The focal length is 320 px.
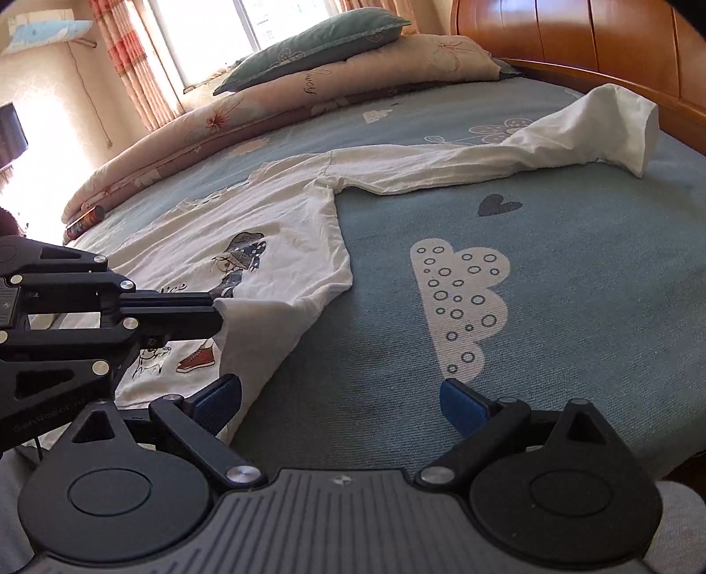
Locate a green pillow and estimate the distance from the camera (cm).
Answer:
[318,39], 81.2 cm

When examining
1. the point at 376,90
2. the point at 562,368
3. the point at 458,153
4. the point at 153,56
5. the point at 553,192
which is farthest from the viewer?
the point at 153,56

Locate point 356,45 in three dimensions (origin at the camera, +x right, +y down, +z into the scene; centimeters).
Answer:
(4.6, -81.8, 80.5)

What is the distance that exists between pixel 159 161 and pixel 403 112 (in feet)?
3.028

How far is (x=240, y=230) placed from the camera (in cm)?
38.3

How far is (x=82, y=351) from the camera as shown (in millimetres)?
95

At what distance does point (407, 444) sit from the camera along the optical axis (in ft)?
0.497

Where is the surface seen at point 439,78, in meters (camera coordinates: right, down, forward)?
(0.293, -0.675, 0.789)

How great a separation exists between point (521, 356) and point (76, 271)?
240mm

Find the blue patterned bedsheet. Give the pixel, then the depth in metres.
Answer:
(551, 264), 0.193 metres

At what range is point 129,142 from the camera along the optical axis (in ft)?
7.177

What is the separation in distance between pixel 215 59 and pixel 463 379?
297.0 cm

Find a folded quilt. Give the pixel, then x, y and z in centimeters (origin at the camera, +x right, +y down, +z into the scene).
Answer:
(264,110), at (-24.3, -60.6, 88.7)

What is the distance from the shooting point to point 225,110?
887 mm

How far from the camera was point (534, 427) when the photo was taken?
76 millimetres

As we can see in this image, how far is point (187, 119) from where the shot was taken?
36.16 inches

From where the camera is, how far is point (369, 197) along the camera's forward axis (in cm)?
34.5

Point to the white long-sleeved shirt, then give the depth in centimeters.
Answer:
(247, 220), 39.9 centimeters

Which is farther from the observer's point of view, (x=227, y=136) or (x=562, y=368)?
(x=227, y=136)

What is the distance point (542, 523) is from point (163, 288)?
391 millimetres

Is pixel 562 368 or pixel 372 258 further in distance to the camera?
pixel 372 258
